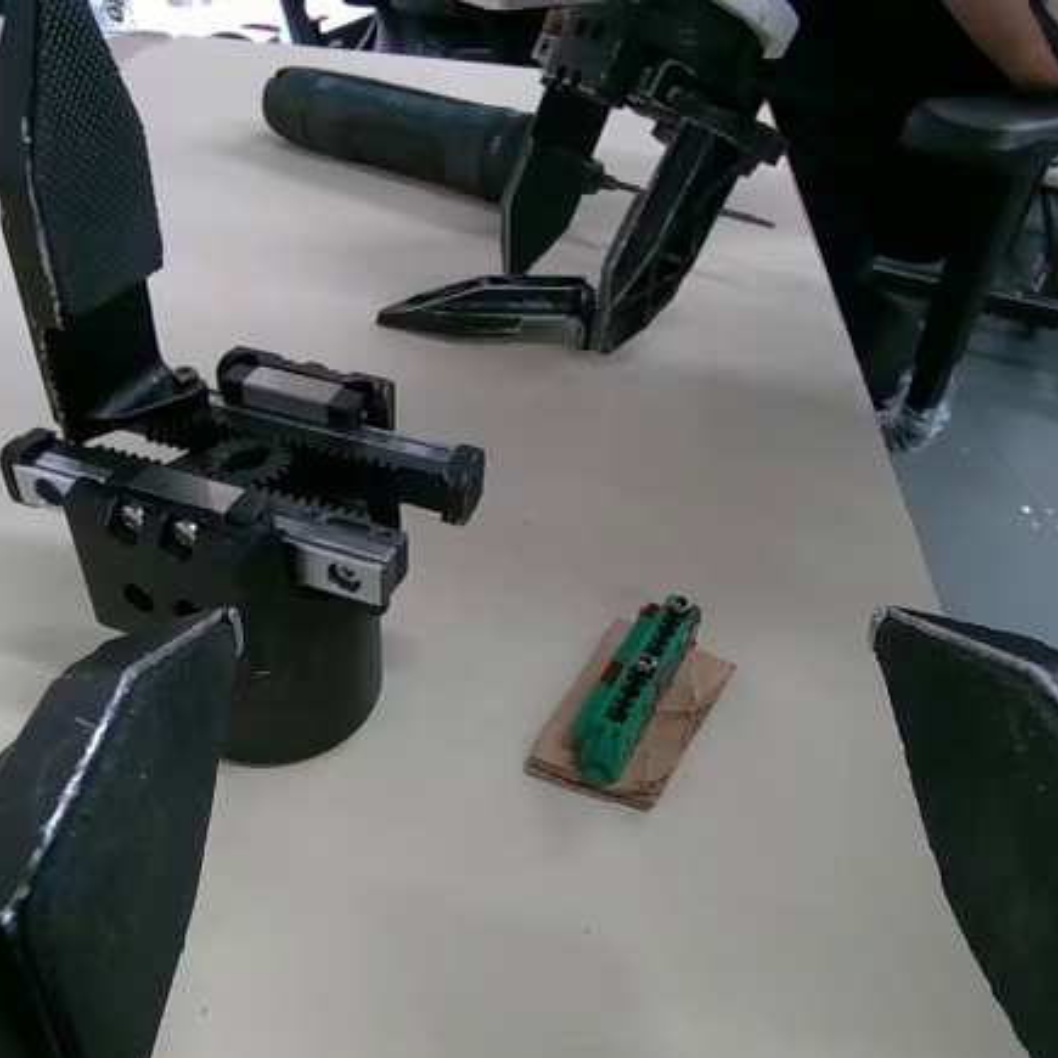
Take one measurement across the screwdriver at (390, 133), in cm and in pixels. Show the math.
Real span ≈ 3.7 cm
Edge pixels: (380, 168), (403, 89)
Span in the image = √((403 - 380)² + (168 - 89)²) = 82 px
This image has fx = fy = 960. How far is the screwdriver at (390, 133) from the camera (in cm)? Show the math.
Distance from the camera = focal length · real span / span in the image = 960 · 3.7 / 82 = 43.3 cm
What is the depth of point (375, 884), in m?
0.178
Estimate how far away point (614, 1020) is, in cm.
16.1
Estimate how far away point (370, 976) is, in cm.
16.5
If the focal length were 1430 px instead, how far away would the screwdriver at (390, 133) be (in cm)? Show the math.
Distance from the camera = focal length · real span / span in the image = 1430 · 3.7 / 82 = 64.5 cm
